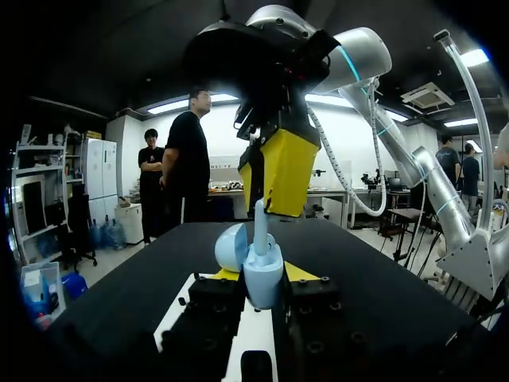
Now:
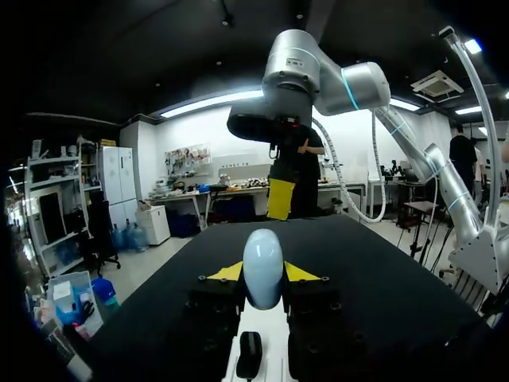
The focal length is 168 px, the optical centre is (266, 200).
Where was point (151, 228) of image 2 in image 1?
[129, 226]
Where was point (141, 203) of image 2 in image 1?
[121, 199]
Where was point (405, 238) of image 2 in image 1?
[387, 246]
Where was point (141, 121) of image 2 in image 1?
[129, 115]
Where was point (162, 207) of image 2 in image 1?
[140, 205]
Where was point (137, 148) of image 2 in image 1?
[122, 143]
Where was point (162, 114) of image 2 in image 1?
[150, 110]
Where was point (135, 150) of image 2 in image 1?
[120, 145]
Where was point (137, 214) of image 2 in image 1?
[116, 211]
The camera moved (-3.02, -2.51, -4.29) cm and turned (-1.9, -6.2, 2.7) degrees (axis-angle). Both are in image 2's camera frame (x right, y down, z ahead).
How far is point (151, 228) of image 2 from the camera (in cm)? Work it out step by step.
In image 1: (129, 226)
Lens distortion: too large to triangulate
Depth ≈ 223.7 cm
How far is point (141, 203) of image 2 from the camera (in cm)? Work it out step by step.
In image 1: (121, 199)
Lens distortion: too large to triangulate
Depth ≈ 227.5 cm
